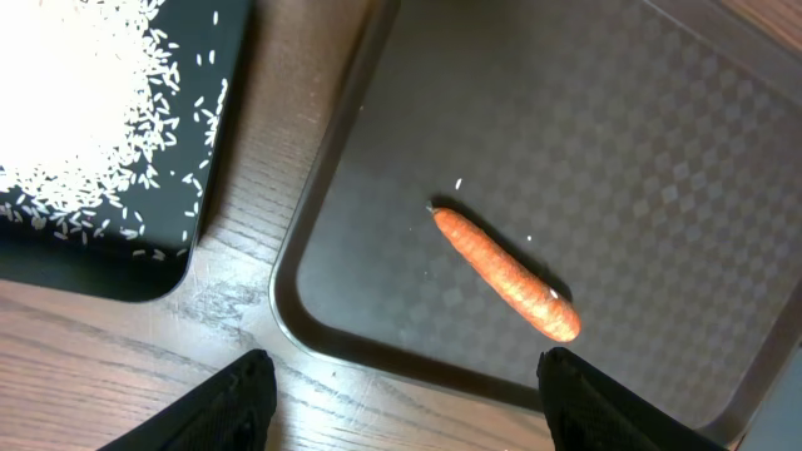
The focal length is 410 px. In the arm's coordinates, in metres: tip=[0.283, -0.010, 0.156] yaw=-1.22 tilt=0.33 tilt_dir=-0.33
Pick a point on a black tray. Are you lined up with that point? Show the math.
Black tray: at (610, 135)
Where the gripper would land: (347, 229)
Gap right in the image ≈ 0.175 m
Gap up in the image ≈ 0.059 m
Image right, in the arm's axes = (cos(yaw), sin(yaw)) = (cos(-1.22), sin(-1.22)) = (0.344, -0.939)
Image up, in the arm's axes = (-sin(yaw), cos(yaw)) = (0.939, 0.344)
Move = gap right · image right + gap up · image up = 0.175 · (0.344, -0.939) + 0.059 · (0.939, 0.344) = (0.116, -0.144) m
New position = tip + move = (0.283, -0.010) + (0.116, -0.144) = (0.399, -0.154) m
Distance to move = √(0.116² + (-0.144)²) = 0.185 m
Lined up (within 0.02 m)? 0.185 ≥ 0.02, so no
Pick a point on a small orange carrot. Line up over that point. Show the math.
Small orange carrot: at (530, 296)
Where the gripper would land: (347, 229)
Gap right in the image ≈ 0.113 m
Gap up in the image ≈ -0.041 m
Image right, in the arm's axes = (cos(yaw), sin(yaw)) = (cos(-1.22), sin(-1.22)) = (0.344, -0.939)
Image up, in the arm's axes = (-sin(yaw), cos(yaw)) = (0.939, 0.344)
Move = gap right · image right + gap up · image up = 0.113 · (0.344, -0.939) + (-0.041) · (0.939, 0.344) = (0.000, -0.120) m
New position = tip + move = (0.283, -0.010) + (0.000, -0.120) = (0.283, -0.130) m
Distance to move = √(0.000² + (-0.120)²) = 0.120 m
Already lined up (within 0.02 m)? 0.120 ≥ 0.02, so no
